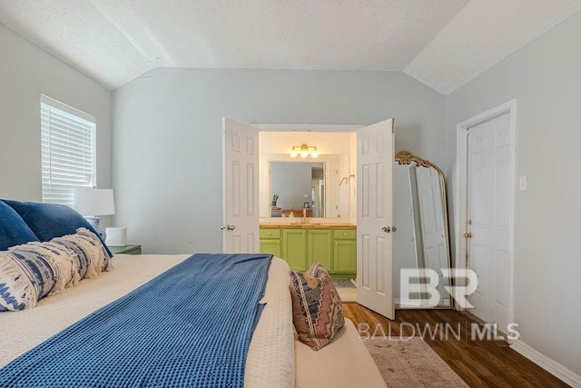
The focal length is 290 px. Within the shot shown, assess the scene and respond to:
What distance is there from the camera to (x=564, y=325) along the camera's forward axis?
2.04 meters

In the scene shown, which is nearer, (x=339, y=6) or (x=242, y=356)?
(x=242, y=356)

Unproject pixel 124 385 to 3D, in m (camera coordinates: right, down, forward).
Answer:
(-0.43, 0.49, 0.76)

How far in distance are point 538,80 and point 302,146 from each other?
10.5 feet

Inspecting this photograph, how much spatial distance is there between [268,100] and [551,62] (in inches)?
101

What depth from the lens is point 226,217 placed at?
3.15 metres

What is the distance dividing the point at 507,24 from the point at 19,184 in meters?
4.03

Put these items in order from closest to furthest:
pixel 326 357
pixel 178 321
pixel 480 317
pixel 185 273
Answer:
pixel 178 321
pixel 326 357
pixel 185 273
pixel 480 317

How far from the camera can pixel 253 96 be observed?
3.51 meters

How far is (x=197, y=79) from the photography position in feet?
11.4

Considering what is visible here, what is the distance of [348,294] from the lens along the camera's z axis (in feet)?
12.4

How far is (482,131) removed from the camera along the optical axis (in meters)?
3.05

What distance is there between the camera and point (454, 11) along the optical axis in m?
2.39

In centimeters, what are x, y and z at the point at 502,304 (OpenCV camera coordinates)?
(197, 103, 273)

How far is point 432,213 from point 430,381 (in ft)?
6.35

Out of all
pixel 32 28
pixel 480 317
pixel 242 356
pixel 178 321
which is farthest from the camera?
pixel 480 317

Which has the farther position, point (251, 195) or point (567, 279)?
point (251, 195)

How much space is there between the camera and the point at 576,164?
199cm

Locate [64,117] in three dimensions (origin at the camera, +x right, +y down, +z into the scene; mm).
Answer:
(-2174, -732, 2824)

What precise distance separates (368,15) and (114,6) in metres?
2.10

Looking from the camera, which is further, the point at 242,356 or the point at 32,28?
the point at 32,28

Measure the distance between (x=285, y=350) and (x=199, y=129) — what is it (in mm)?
3011

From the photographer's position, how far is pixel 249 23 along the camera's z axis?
2625 mm
